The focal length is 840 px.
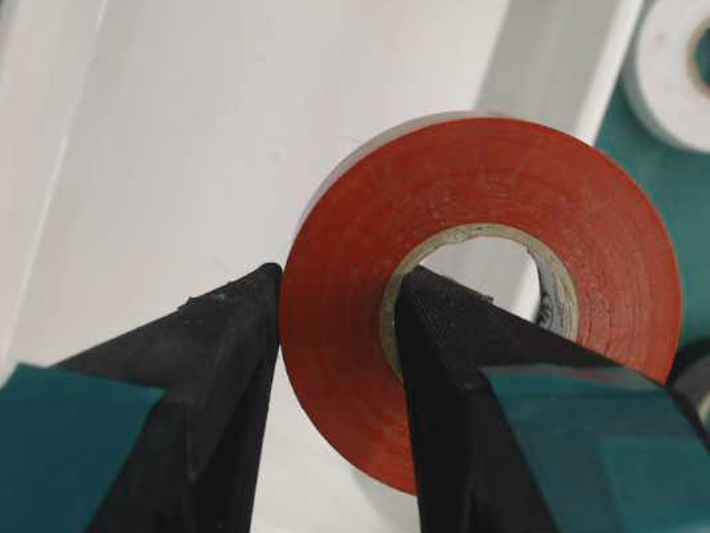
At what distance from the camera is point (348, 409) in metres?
0.155

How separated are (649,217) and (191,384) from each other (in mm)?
87

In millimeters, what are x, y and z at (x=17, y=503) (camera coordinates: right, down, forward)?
(-31, 22, 76)

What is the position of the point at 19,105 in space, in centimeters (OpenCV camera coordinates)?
(-12.9, -6.2, 31.9)

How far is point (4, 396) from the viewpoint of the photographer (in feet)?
0.302

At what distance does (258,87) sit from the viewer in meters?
0.348

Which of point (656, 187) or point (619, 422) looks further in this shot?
point (656, 187)

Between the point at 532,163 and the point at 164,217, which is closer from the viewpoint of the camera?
the point at 532,163

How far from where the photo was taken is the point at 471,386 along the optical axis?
10.3 centimetres

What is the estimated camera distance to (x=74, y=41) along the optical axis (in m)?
0.335

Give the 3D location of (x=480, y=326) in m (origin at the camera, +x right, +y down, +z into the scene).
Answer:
(0.018, 0.008, 0.121)

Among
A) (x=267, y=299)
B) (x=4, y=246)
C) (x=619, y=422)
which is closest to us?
(x=619, y=422)

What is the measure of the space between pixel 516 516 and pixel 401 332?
0.080 m

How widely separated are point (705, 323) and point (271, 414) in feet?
0.637

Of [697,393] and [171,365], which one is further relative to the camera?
[697,393]

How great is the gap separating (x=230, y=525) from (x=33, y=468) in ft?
0.165

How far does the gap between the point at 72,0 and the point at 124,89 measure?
4.0 cm

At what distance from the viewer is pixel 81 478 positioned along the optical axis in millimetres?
82

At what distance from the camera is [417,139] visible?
144mm

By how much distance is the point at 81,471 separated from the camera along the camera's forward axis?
8.3 centimetres

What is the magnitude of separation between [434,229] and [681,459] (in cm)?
7.0

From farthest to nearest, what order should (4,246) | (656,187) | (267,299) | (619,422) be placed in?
(656,187)
(4,246)
(267,299)
(619,422)

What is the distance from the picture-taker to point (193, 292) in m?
0.358
